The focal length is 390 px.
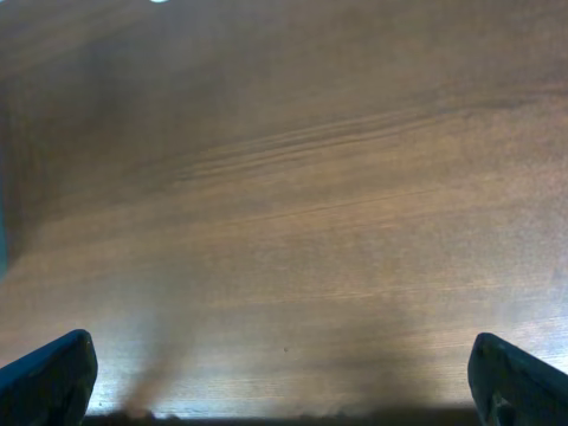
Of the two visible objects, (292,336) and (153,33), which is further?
(153,33)

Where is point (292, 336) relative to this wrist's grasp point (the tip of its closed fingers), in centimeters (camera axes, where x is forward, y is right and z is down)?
(37.0, 1.2, 11.5)

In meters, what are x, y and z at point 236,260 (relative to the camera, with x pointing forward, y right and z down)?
(0.498, -0.062, 0.062)

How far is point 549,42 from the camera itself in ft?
1.31

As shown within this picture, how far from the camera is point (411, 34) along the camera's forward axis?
44.5cm

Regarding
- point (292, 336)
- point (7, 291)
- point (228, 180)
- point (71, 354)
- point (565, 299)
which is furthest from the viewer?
point (7, 291)

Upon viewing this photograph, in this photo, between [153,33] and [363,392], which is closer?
[363,392]

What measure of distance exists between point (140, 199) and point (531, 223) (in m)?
0.49

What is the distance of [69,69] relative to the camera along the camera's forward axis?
0.62 metres

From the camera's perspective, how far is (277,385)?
46.8cm

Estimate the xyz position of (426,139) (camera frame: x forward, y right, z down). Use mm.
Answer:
(431, 160, -83)

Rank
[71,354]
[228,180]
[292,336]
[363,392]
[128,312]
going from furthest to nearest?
1. [128,312]
2. [228,180]
3. [292,336]
4. [363,392]
5. [71,354]

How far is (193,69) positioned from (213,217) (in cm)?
21.4

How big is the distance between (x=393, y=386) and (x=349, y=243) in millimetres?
165

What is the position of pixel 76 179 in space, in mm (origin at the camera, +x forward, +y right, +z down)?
(599, -327, -53)

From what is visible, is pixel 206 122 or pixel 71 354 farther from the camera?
pixel 206 122

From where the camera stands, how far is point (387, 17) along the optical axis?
45.5cm

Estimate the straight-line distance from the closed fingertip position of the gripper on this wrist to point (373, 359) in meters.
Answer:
0.38

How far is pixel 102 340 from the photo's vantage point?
560 millimetres

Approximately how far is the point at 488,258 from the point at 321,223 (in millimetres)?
184

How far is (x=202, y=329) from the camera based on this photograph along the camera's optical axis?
1.661 feet

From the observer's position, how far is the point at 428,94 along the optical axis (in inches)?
17.08

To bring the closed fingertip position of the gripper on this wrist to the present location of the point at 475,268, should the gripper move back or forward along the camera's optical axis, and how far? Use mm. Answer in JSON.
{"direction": "forward", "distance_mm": 311}

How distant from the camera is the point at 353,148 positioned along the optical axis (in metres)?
0.46

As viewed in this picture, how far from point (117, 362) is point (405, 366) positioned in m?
0.40

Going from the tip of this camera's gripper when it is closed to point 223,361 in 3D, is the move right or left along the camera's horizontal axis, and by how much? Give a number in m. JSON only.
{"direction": "left", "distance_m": 0.077}

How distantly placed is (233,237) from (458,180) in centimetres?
27.7
